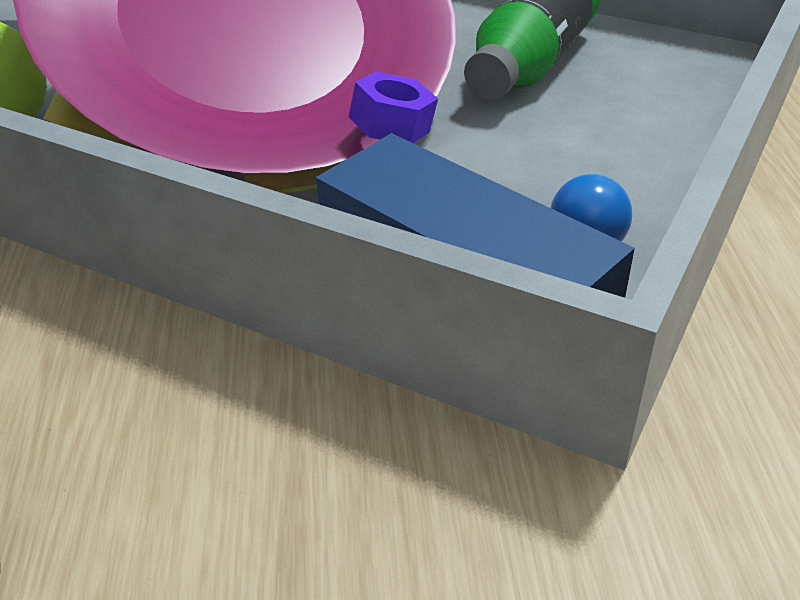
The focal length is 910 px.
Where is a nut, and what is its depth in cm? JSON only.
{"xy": [390, 112], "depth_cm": 46.4}
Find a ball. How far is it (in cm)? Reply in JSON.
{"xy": [596, 204], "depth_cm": 42.8}
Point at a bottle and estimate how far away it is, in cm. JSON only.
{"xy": [523, 43], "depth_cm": 54.5}
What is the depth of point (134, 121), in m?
0.470
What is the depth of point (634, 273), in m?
0.444
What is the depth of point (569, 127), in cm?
54.7
